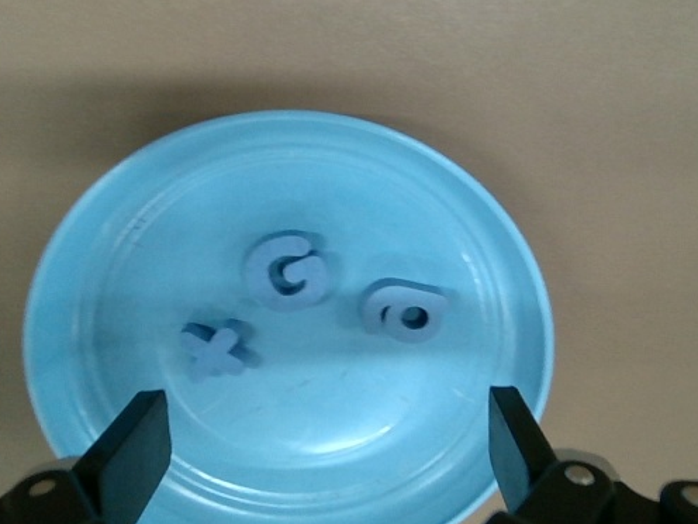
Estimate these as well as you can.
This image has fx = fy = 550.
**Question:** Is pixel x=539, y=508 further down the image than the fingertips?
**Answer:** Yes.

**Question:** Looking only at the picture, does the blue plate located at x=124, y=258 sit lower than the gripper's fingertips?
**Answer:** No.

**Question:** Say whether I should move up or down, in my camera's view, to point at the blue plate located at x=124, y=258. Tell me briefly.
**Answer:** Up in the wrist-cam view.

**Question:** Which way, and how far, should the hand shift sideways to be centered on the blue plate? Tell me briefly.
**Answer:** About 7.9 cm left.

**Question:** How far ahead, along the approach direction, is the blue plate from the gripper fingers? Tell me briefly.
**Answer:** Estimated 4.6 cm.

